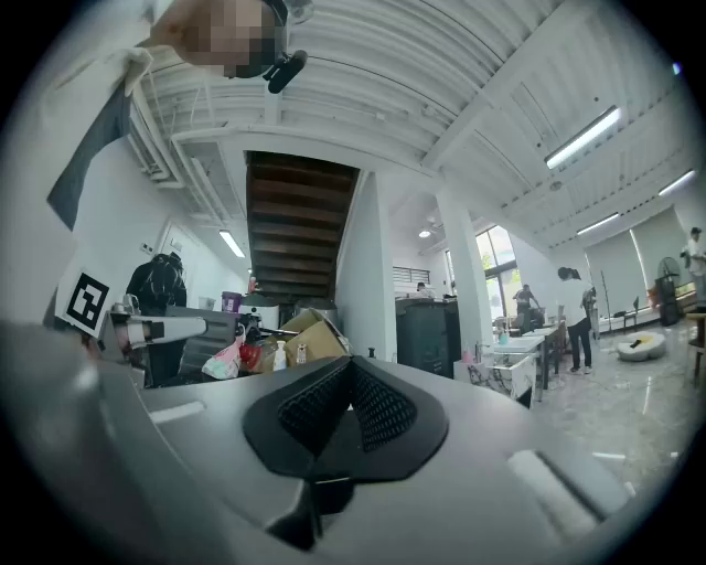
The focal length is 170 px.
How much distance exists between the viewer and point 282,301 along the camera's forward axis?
2.658 m

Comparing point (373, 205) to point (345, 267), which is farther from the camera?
point (345, 267)

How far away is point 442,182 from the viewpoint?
165.7 centimetres

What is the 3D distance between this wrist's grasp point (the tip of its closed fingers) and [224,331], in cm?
99.7

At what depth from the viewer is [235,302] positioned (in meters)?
1.126

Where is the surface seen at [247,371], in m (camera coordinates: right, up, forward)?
(-0.511, -0.442, 0.662)

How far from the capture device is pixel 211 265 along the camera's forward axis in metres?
2.847

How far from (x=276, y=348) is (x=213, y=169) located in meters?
2.305

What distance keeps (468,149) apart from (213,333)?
2.804 metres

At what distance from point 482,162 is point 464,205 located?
0.676 m

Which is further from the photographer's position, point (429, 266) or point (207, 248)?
point (429, 266)

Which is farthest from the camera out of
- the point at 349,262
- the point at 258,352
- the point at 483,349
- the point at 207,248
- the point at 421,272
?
the point at 421,272

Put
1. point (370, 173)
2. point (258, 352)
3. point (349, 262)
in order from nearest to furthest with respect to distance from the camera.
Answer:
point (258, 352), point (370, 173), point (349, 262)

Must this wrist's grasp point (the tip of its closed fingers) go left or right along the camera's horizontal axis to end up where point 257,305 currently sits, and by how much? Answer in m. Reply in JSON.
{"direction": "left", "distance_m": 0.949}

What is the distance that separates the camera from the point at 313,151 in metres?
1.340

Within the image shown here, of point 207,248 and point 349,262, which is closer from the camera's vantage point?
point 349,262

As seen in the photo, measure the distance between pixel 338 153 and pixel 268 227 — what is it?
126.1cm

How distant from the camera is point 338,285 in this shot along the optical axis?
2.813 metres

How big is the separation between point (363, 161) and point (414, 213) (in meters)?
2.992

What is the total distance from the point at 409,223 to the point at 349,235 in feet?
9.244

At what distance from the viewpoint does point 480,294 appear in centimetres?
130.8

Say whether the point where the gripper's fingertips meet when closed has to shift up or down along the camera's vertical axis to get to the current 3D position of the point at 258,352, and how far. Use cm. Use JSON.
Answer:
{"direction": "down", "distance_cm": 29.8}

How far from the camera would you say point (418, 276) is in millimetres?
5383

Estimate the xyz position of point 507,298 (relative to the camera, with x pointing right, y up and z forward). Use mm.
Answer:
(4420, -549, 3765)

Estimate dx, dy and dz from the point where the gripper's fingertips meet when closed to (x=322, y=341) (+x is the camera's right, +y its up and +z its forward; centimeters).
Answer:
(-15.0, -25.8, 69.1)

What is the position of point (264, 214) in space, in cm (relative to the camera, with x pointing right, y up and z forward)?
(-111.1, 80.3, 184.5)

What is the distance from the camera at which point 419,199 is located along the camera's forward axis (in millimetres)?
3480
